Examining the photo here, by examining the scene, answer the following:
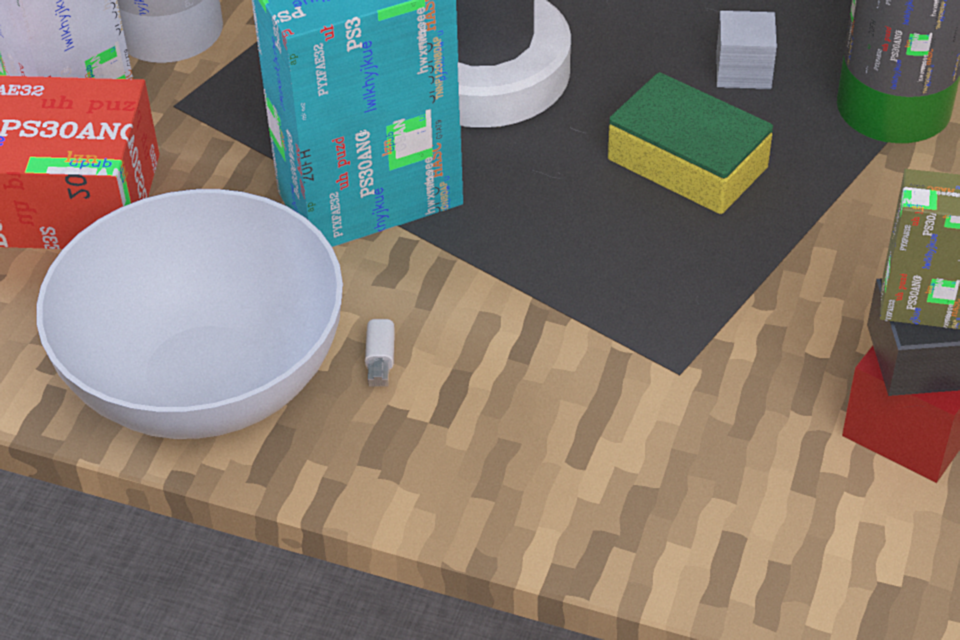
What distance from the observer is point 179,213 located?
43.62 inches

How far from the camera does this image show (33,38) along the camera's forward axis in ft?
3.886

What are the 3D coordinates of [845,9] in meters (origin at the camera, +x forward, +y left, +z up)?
(1.312, -0.257, 0.219)

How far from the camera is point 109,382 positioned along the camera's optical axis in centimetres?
107.4

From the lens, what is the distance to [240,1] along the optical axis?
1.332 m

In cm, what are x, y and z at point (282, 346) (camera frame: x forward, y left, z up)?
(109.8, 11.6, -1.6)

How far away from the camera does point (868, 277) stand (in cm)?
113.7

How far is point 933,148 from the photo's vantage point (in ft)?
3.984

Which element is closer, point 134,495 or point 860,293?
point 134,495

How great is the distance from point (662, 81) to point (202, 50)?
0.325 m

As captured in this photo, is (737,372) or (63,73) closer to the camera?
(737,372)

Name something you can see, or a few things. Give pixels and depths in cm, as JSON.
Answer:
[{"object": "plug", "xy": [379, 351], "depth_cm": 108.5}, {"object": "sponge", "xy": [689, 142], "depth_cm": 116.6}]

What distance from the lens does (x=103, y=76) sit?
1.243 metres

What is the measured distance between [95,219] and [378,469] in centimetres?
25.1

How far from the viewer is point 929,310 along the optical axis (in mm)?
968

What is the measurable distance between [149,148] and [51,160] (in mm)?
84

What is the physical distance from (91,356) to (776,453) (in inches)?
15.59

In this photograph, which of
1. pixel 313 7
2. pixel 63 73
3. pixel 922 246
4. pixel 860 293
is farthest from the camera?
pixel 63 73
